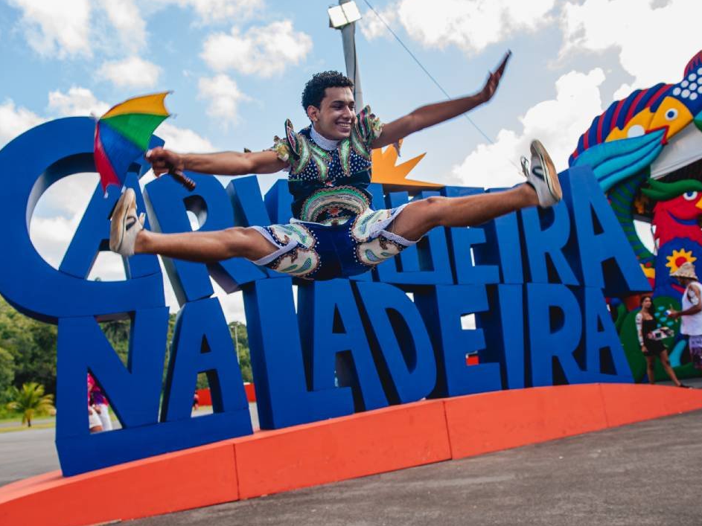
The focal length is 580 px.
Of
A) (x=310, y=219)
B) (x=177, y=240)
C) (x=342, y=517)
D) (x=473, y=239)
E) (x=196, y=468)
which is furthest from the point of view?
(x=473, y=239)

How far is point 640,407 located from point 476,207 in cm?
631

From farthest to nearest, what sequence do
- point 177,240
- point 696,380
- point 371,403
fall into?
point 696,380 → point 371,403 → point 177,240

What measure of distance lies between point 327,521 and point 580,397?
455 cm

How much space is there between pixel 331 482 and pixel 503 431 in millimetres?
2208

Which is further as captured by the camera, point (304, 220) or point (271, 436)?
point (271, 436)

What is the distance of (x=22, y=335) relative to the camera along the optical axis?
162ft

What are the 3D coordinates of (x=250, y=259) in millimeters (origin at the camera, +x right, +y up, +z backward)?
(-463, 17, -2637)

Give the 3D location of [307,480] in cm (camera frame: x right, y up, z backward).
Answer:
(-40, -200, -525)

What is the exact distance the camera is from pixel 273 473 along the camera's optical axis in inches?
202

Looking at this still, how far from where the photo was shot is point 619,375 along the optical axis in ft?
26.8

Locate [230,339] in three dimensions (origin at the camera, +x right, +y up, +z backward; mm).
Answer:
(-1267, -804, -6005)

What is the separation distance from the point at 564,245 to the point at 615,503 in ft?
17.4

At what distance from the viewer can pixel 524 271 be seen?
794 centimetres

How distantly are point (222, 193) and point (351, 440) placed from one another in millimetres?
2989

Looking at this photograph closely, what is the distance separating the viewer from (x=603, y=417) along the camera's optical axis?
727 centimetres

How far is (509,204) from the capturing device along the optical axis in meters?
2.60

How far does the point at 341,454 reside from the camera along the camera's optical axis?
18.0 feet

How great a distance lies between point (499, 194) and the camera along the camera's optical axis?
2644mm

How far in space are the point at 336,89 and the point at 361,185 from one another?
0.49 metres

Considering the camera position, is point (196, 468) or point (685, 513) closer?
point (685, 513)

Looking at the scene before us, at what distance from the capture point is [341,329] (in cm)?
667

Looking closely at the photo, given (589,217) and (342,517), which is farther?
(589,217)
